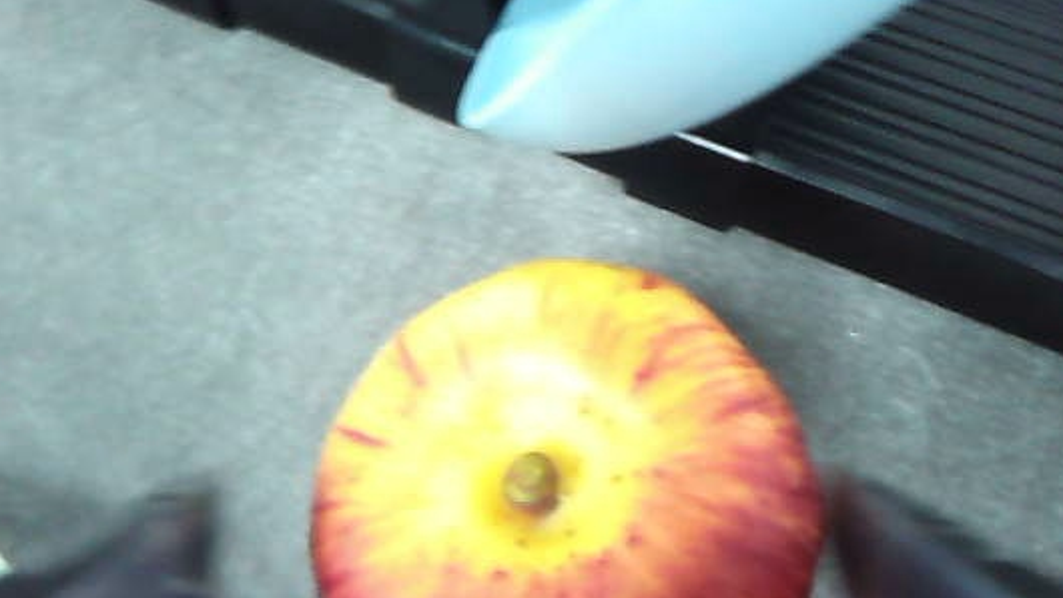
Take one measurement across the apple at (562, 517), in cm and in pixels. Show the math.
True span ≈ 6.2 cm
Edge pixels: (313, 493), (819, 542)
Span in pixels = √((819 - 313)² + (542 - 493)²) = 508 px
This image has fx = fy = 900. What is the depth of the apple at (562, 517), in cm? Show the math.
Depth = focal length × true span / span in pixels = 900 × 6.2 / 508 = 11.0 cm
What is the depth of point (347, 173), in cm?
19.7
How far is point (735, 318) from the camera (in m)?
0.180
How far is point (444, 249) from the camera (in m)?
0.189
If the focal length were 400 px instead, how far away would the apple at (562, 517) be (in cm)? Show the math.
Depth = focal length × true span / span in pixels = 400 × 6.2 / 508 = 4.9 cm
